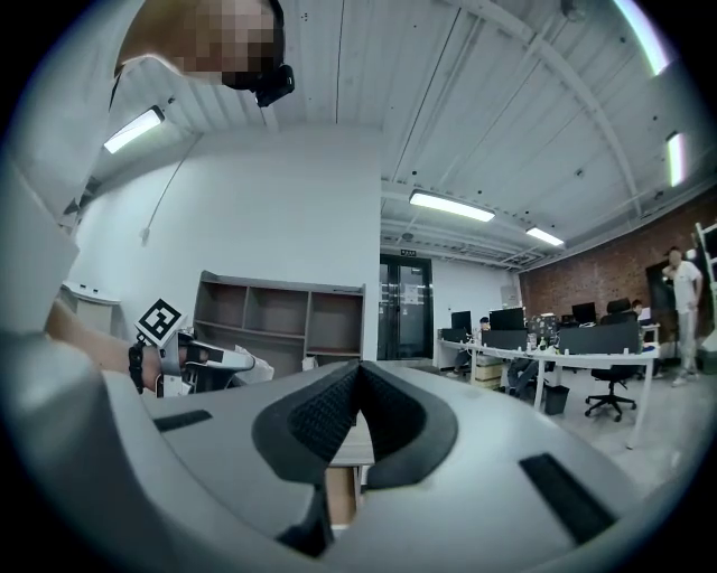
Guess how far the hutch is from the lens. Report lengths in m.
about 0.9 m
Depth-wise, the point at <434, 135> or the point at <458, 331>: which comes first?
the point at <434, 135>
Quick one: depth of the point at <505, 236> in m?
about 2.9 m
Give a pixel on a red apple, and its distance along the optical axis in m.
No red apple in view, so I can't say.
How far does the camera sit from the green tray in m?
I don't see a green tray.
